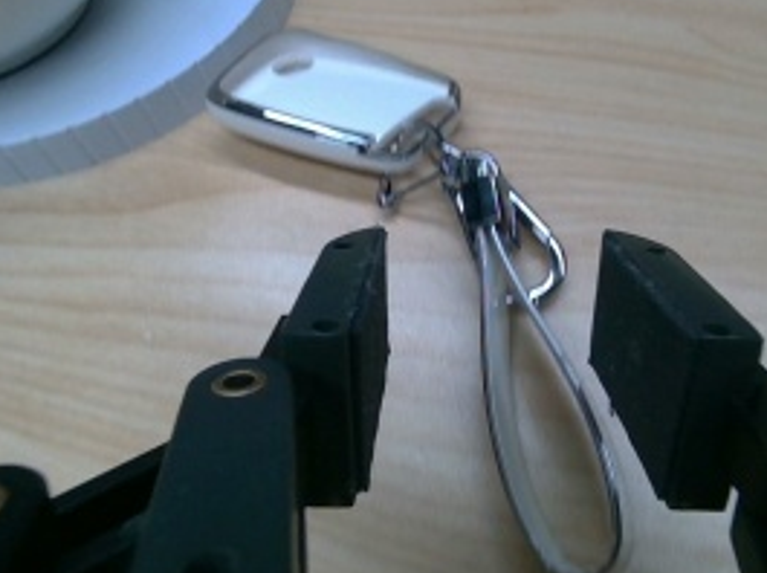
the key fob at (316, 94) len: 6.7 cm
